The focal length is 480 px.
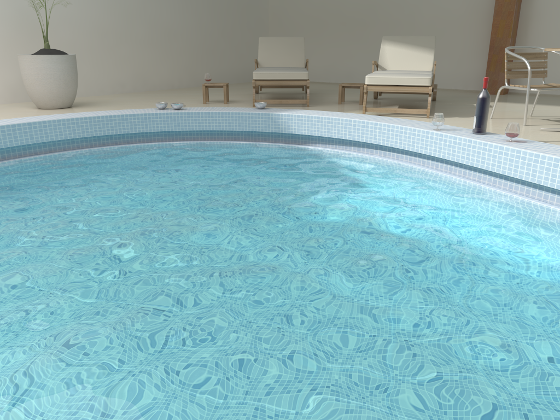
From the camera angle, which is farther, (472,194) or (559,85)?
(559,85)

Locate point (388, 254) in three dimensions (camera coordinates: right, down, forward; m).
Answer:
(0.55, 0.23, 2.48)

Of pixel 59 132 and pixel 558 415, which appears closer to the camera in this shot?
pixel 558 415

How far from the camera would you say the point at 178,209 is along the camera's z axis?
3.17 m

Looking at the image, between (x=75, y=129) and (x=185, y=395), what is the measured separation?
401cm

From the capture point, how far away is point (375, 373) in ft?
5.20

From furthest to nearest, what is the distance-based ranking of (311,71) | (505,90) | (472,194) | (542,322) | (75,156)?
1. (311,71)
2. (505,90)
3. (75,156)
4. (472,194)
5. (542,322)

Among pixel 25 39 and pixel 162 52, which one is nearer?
pixel 25 39

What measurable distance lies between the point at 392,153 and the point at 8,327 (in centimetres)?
354

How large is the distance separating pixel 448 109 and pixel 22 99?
224 inches

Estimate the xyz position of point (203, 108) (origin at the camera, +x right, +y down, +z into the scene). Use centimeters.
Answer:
(-86, -114, 543)

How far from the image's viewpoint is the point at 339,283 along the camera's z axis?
218 cm

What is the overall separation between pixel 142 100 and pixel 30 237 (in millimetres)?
4552

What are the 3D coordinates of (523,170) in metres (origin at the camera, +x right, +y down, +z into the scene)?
(1.67, -0.27, 3.32)

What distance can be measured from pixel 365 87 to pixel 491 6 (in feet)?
12.4

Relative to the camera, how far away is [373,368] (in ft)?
5.29

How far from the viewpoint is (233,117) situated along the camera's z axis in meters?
5.21

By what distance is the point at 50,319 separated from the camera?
1902 mm

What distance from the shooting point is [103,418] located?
1.40 metres

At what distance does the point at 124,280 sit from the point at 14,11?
5.86 meters

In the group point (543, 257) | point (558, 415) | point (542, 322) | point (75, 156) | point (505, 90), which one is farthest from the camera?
point (505, 90)

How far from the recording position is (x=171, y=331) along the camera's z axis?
1.83 m

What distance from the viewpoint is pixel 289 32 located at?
10.1 m
